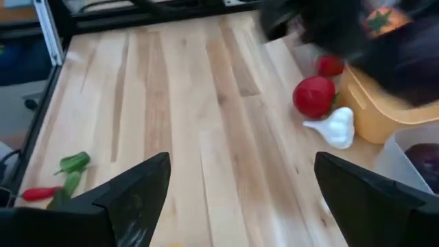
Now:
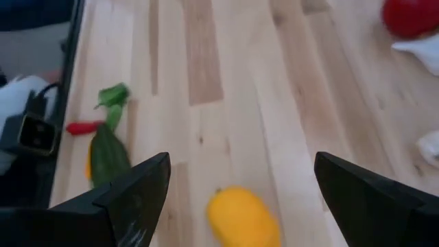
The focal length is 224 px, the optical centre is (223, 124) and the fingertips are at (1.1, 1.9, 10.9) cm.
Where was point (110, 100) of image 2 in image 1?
[70, 167]
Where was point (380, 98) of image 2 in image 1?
[296, 165]
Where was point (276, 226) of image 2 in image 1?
out of view
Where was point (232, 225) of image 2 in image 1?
out of view
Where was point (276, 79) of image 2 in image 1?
[217, 149]
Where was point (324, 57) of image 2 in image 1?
[255, 131]
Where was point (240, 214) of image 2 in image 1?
out of view
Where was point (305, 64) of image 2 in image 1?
[241, 136]
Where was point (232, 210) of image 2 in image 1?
out of view
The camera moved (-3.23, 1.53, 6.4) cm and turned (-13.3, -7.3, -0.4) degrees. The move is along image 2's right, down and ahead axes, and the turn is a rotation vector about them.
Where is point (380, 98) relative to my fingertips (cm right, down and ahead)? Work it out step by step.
Match in image 1: (296, 165)
Lens distortion: small
Corrected for the turn = (296, 165) rotated by (13.3, 7.3, 0.4) degrees = (328, 114)
Disparity in x = 328 - 380 = -52 px
Pixels from centre = 328 - 223 = 105 px
Depth = (focal length * move right - pixels from centre * move ahead) / disparity = (224 * (-3.23) - 105 * 6.4) / (-52) = (-723.52 - 672) / (-52) = -1395.52 / (-52) = 26.8 cm
Right of the camera ~ 19.0 cm
Down from the camera ~ -3.2 cm
From the fingertips = (right, down, depth) - fingertips = (19.0, -3.2, 26.8) - (1.1, 1.9, 10.9) = (17.9, -5.1, 15.9) cm
Would closing now pinch that exact spot? no
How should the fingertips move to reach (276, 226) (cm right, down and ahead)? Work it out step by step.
Match in image 1: out of view, so can't triangulate
Depth ~ 19.9 cm
Right of the camera = (x - centre x) * depth / focal length = (276 - 223) * 19.9 / 224 = 4.7 cm
Down from the camera = (y - centre y) * depth / focal length = (226 - 124) * 19.9 / 224 = 9.1 cm
From the fingertips = (right, down, depth) - fingertips = (4.7, 9.1, 19.9) - (1.1, 1.9, 10.9) = (3.6, 7.2, 9.0) cm
Would closing now pinch that exact spot? no
